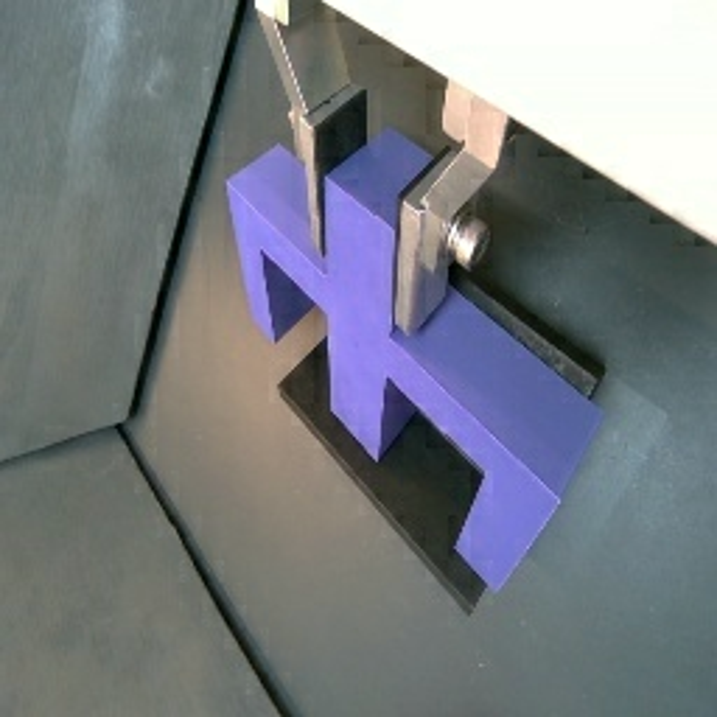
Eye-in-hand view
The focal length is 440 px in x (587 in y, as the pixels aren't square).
- How far away from the viewer does the surface at 572,267 sit?
- Depth: 18.3 cm.
- How far is the surface at 208,323 from where the picture was taken?
- Its depth is about 31.1 cm.
- Who's farther from the camera here, the surface at 712,303 or the surface at 572,233?
- That's the surface at 572,233.
